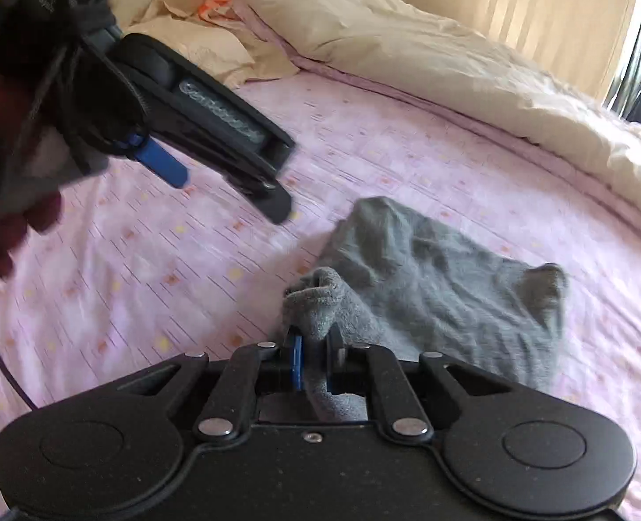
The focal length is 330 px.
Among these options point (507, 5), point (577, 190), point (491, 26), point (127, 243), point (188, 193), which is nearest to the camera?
point (127, 243)

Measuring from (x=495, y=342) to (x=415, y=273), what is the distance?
0.08m

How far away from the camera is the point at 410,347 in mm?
193

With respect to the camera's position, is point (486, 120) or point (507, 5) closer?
point (486, 120)

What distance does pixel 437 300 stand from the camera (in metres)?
0.23

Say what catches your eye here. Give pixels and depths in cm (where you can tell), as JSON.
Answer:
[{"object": "dark red glove", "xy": [1, 93]}, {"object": "garment", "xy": [435, 287], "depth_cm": 24.0}]

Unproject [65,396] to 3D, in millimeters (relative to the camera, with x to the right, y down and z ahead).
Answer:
(-201, 110, 187)

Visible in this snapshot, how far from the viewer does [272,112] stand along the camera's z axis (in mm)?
487

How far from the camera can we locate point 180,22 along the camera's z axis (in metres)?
0.56

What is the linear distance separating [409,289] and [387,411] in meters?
0.18

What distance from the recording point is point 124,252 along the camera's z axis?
283 mm

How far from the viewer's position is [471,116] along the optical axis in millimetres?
531

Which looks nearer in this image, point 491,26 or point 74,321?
point 74,321

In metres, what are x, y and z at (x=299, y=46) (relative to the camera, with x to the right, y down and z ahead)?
(-0.044, -0.464, 0.607)

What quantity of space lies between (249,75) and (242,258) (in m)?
0.47

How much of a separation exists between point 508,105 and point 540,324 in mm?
452

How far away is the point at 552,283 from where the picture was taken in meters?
0.24

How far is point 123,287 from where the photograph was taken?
0.847 feet
